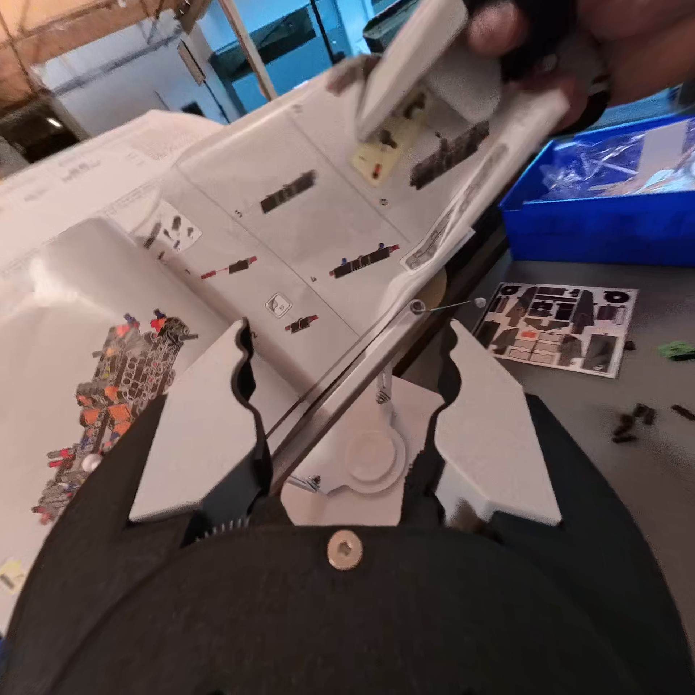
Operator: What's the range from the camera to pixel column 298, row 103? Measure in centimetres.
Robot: 20.6cm
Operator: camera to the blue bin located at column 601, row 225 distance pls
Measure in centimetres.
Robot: 37.3cm
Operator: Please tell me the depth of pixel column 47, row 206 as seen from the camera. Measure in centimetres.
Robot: 24.9cm
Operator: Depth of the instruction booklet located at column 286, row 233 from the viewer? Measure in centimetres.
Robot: 23.2cm
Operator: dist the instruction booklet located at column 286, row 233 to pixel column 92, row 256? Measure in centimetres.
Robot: 12.7cm
